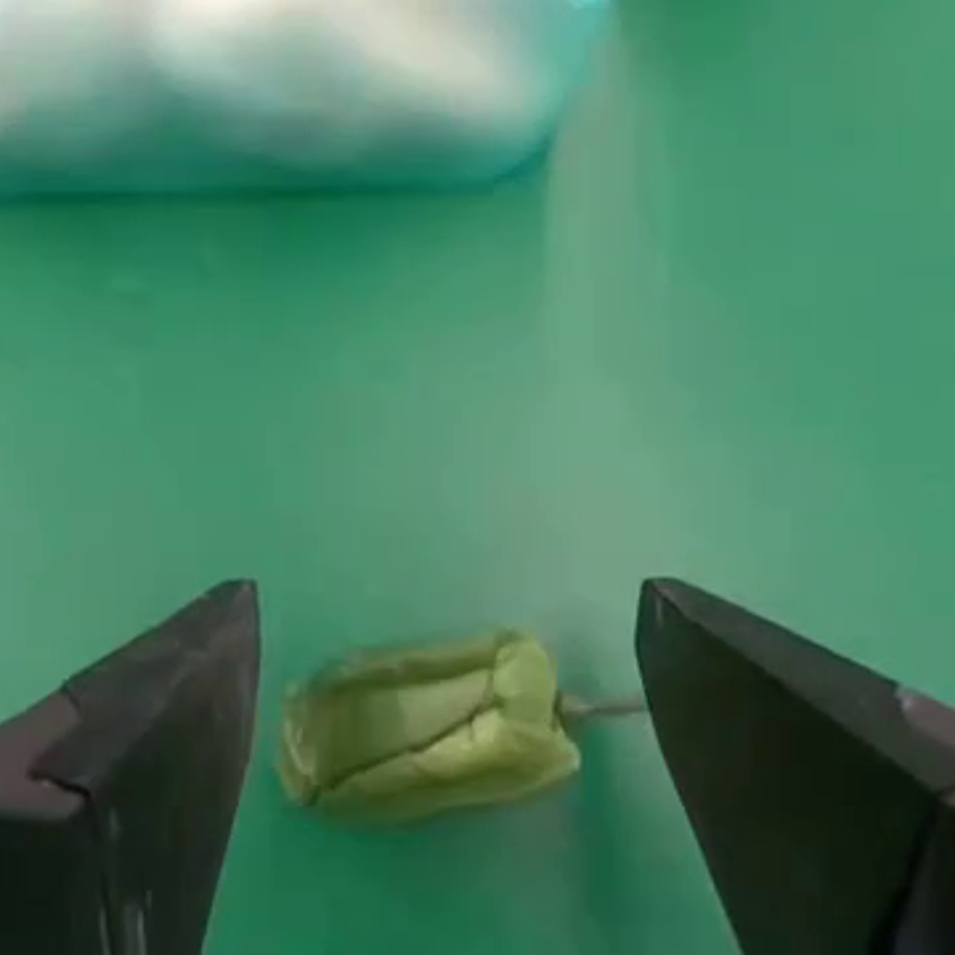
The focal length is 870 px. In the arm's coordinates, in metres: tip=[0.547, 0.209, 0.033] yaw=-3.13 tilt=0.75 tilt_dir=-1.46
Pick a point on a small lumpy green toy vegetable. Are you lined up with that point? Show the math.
Small lumpy green toy vegetable: pixel (428, 722)
Going straight down, the gripper lands at: (447, 644)
Gap right in the picture ≈ -0.002 m
Gap up in the picture ≈ -0.011 m
Picture right, in the arm's axes = (cos(yaw), sin(yaw)) = (cos(-3.13), sin(-3.13)) = (-1.000, -0.012)
Picture up, in the arm's axes = (-sin(yaw), cos(yaw)) = (0.012, -1.000)
Move = gap right × picture right + gap up × picture up = -0.002 × (-1.000, -0.012) + (-0.011) × (0.012, -1.000) = (0.002, 0.011) m
Target = tip + move = (0.547, 0.209) + (0.002, 0.011) = (0.549, 0.220) m
Length of the move = √(0.002² + 0.011²) = 0.011 m
Lined up (within 0.02 m)? 0.011 < 0.02, so yes
